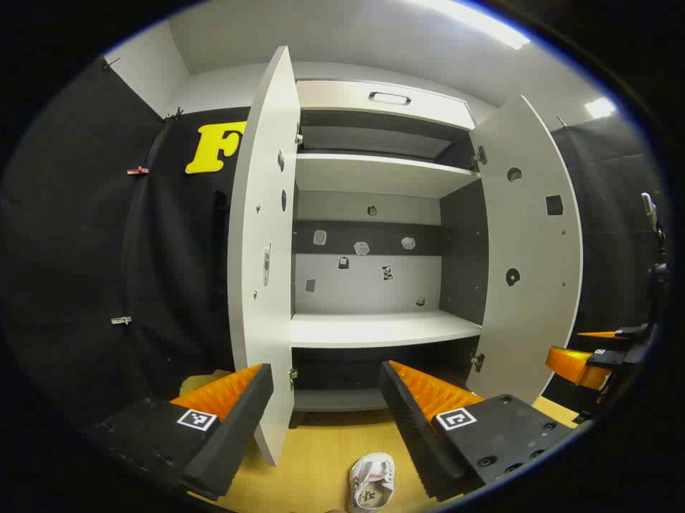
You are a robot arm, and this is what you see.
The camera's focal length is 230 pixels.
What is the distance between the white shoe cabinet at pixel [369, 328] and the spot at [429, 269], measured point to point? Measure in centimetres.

34.1 cm

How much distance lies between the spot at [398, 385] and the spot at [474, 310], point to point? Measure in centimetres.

53.1 cm

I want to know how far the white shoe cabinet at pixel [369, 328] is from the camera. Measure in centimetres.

52.7 cm

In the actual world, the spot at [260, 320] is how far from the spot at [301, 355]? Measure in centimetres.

51.2 cm

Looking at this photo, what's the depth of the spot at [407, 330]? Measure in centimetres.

49.8 cm

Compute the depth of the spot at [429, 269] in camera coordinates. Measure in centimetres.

73.2 cm

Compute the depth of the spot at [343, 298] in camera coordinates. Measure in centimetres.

70.3 cm

